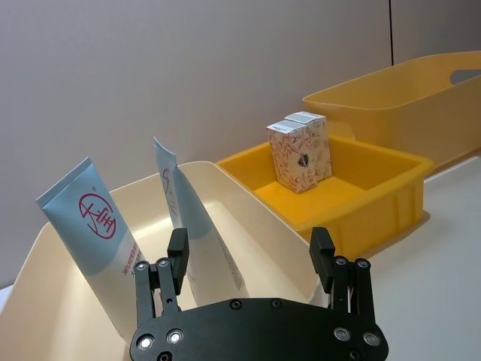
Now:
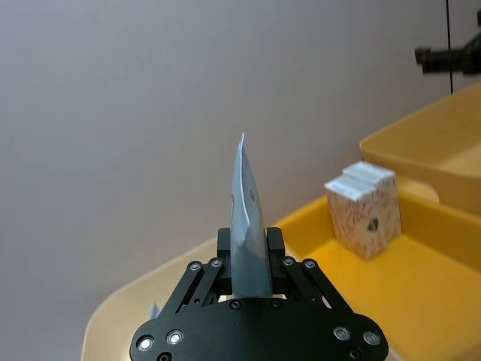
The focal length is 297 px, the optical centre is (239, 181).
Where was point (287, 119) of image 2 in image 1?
[238, 68]
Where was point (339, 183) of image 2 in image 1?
[278, 124]
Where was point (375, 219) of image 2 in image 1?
[305, 155]
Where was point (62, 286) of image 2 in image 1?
[23, 196]
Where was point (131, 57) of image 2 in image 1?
out of view
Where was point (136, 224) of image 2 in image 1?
[95, 146]
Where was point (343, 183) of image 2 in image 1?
[281, 125]
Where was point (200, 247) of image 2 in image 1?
[153, 175]
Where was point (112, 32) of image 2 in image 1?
out of view
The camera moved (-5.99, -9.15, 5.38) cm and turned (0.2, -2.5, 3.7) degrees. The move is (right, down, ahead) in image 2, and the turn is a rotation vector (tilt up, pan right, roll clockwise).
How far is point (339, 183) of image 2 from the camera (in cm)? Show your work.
In image 1: (278, 124)
Lens distortion: small
Without the rotation = (278, 124) rotated by (-0.2, 2.5, -3.7) degrees = (287, 122)
Disparity in y = 122 - 183 = -61 px
Pixels from centre = 122 - 181 = -59 px
Depth = (focal length * move down - pixels from centre * move ahead) / disparity = (297 * (-9.15) - (-59) * 5.38) / (-61) = (-2717.55 - (-317.42)) / (-61) = -2400.13 / (-61) = 39.3 cm
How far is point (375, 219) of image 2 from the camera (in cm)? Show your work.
In image 1: (305, 155)
Lens distortion: small
Without the rotation = (305, 155) rotated by (-0.2, 2.5, -3.7) degrees = (317, 151)
Disparity in y = 151 - 219 = -68 px
Pixels from centre = 151 - 181 = -30 px
Depth = (focal length * move down - pixels from centre * move ahead) / disparity = (297 * (-9.15) - (-30) * 5.38) / (-68) = (-2717.55 - (-161.4)) / (-68) = -2556.15 / (-68) = 37.6 cm
